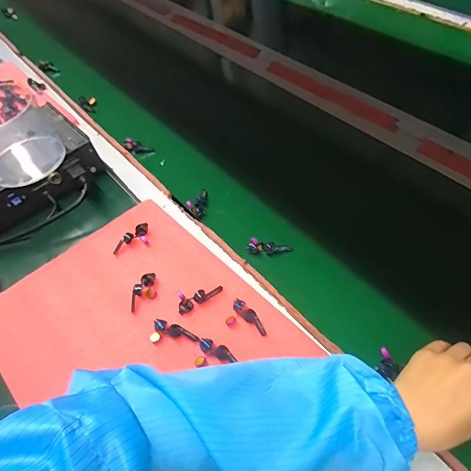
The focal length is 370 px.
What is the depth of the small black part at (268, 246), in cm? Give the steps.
Edge pixels: (247, 243), (289, 252)
Physical span ≈ 5.5 cm
Span in the image = √((289 − 247)² + (252 − 243)²) = 43 px
Depth = focal length × physical span ÷ span in the image = 370 × 5.5 ÷ 43 = 47.3 cm
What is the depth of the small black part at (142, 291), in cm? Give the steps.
Edge pixels: (153, 272), (132, 313)
Physical span ≈ 5.3 cm
Span in the image = √((153 − 132)² + (313 − 272)²) = 46 px
Depth = focal length × physical span ÷ span in the image = 370 × 5.3 ÷ 46 = 42.6 cm
